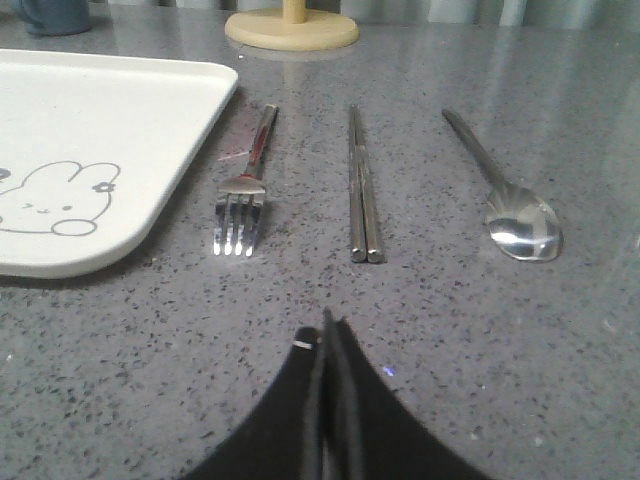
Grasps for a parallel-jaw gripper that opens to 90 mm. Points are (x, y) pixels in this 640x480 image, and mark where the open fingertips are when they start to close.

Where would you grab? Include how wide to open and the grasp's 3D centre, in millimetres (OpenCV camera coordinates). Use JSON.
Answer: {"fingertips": [[197, 207], [285, 211]], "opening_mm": 44, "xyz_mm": [-38, -9, 247]}

